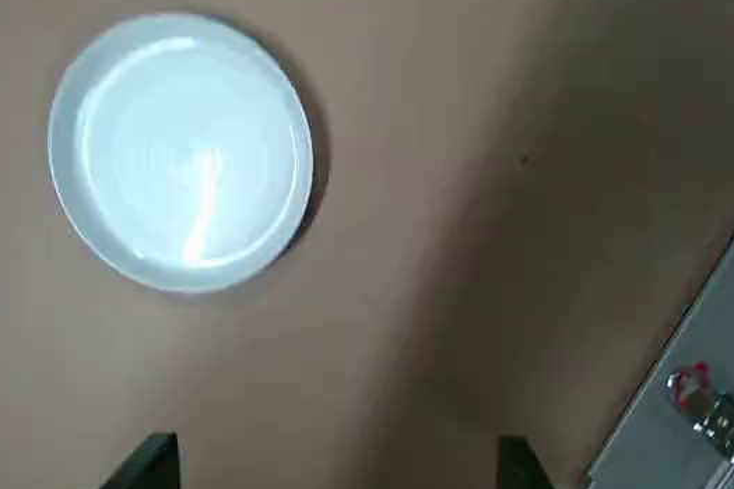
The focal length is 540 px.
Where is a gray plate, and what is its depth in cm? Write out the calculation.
Pixel: (179, 152)
Endpoints: (181, 14), (181, 292)
Apparent span = 292 - 14 = 278 px
Actual span ~ 18.7 cm
Distance = focal length * actual span / apparent span = 540 * 18.7 / 278 = 36.3 cm
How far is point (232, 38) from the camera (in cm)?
35.4
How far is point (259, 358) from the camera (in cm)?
41.7
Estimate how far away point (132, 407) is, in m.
0.432
